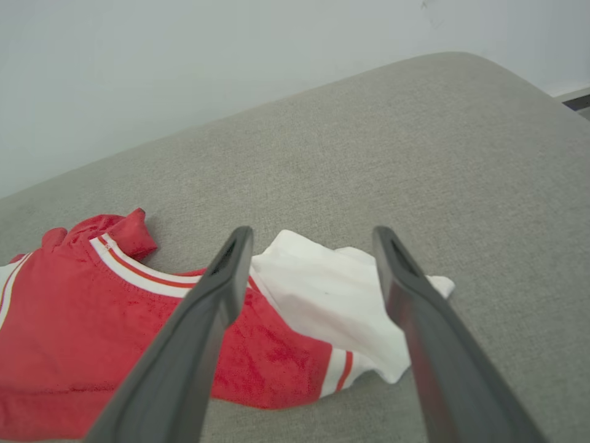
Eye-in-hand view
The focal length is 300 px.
Between the point at <445, 199> and the point at <401, 399>, how far is it (cm)? No need to be exact. Just the number.
Answer:
16
Between the point at <34, 51> and the point at <293, 413>, how far is it (cm)? No need to be exact. Just the number.
Answer:
72
Between the point at <456, 267> and the point at <229, 402>, how far is it (cm)? No need to be exact. Just the number.
Answer:
18
Tell me the distance from the camera to the point at <445, 199>. I need it in cm. No need to be exact. Just the number.
Answer:
24
